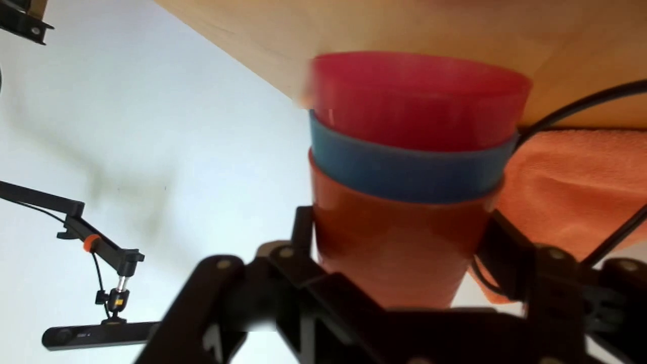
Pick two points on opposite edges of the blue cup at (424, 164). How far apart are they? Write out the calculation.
True size ≈ 6.4 cm
Edge pixels: (311, 149), (502, 175)
Size in the image = √((502 - 311)² + (175 - 149)²) = 193 px
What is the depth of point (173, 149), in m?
0.756
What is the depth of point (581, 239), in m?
0.296
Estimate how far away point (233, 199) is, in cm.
73.0
